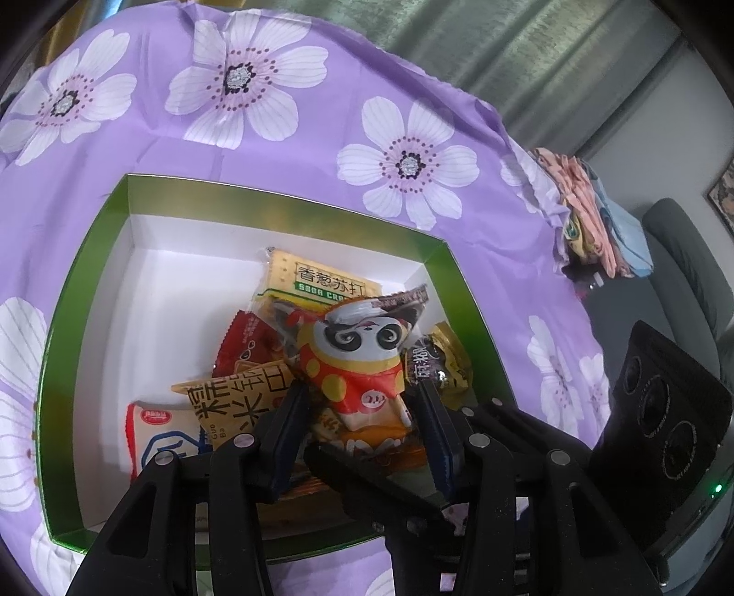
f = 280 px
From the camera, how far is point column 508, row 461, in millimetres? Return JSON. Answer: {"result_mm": 65}
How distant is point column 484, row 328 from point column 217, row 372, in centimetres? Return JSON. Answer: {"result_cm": 18.9}
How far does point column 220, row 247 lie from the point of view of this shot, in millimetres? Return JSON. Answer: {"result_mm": 192}
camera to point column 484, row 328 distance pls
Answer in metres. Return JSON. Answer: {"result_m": 0.206}
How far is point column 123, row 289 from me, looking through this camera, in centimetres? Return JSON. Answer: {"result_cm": 14.4}
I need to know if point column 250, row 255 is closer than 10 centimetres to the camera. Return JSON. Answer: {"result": false}
